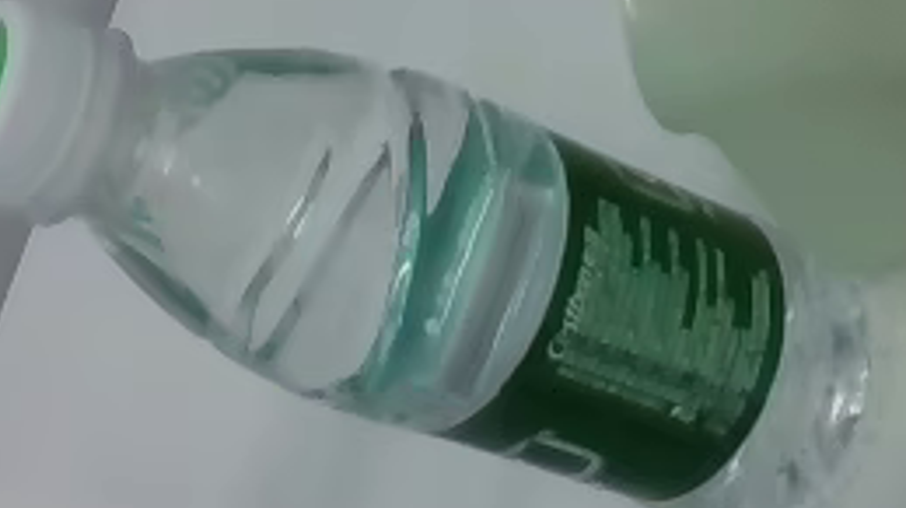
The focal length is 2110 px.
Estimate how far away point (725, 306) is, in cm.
38.2
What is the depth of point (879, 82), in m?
0.398
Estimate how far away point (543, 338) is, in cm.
36.0
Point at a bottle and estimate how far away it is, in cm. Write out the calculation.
Position in the image: (421, 261)
Endpoints: (338, 409), (464, 93)
Apparent size = √((464 − 338)² + (409 − 93)²) = 340 px
Real size ≈ 5.8 cm
Distance = focal length × real size / apparent size = 2110 × 5.8 / 340 = 36.0 cm
